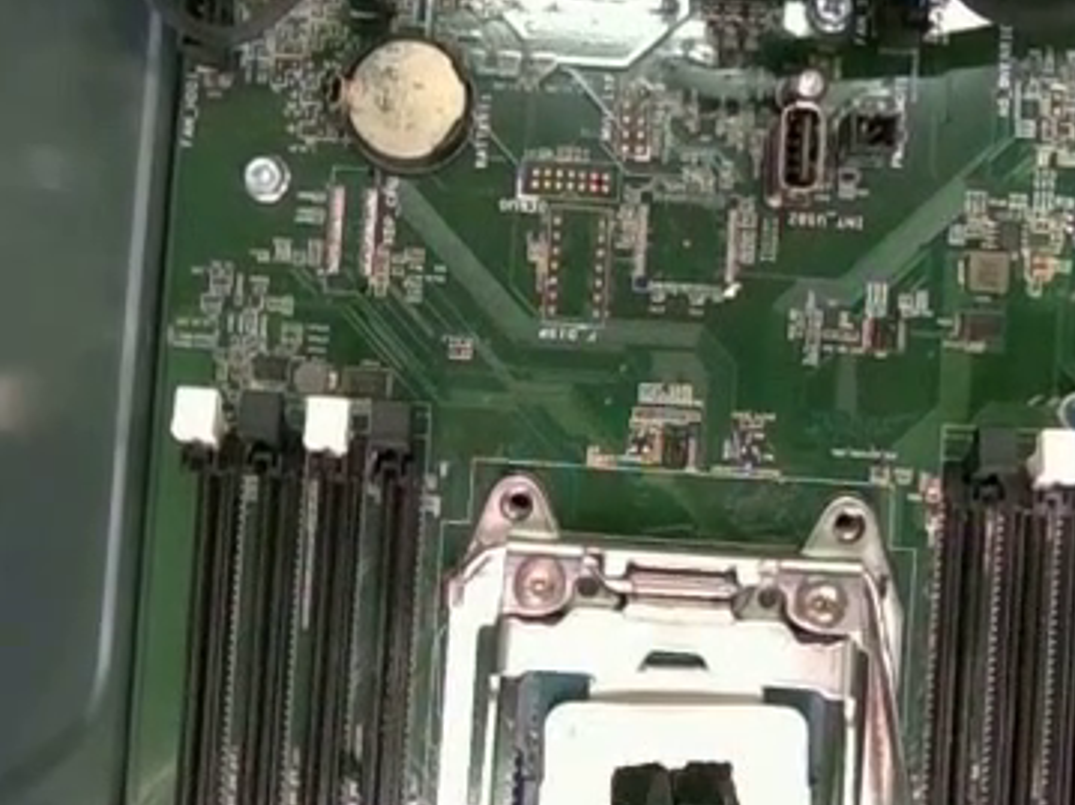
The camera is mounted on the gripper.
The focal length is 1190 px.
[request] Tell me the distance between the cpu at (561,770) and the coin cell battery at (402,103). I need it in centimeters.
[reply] 11.2
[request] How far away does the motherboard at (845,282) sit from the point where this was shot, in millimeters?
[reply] 203
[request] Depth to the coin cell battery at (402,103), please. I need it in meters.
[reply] 0.197
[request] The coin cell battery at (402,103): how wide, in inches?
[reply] 0.9
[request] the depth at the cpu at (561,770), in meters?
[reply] 0.190
